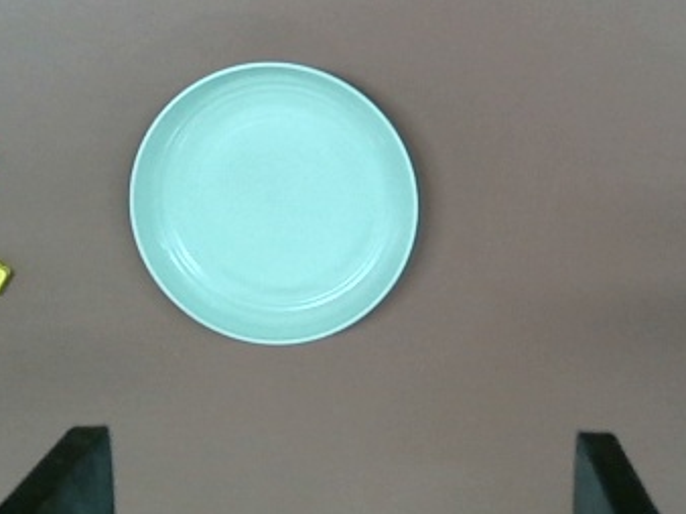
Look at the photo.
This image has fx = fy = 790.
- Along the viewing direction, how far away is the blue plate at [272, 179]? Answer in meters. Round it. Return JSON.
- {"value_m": 0.56}
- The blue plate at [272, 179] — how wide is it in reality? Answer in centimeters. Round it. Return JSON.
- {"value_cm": 20}
